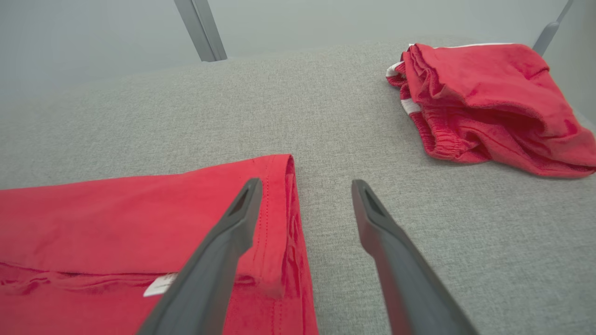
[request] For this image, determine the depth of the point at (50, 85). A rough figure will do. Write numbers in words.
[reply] Sixty-five centimetres.
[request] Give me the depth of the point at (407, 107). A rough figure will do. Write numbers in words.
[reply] Twenty-three centimetres.
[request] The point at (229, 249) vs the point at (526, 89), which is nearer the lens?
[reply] The point at (229, 249).
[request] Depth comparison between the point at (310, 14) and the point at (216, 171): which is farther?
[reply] The point at (310, 14).
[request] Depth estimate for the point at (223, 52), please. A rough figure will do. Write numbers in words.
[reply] Sixty-three centimetres.
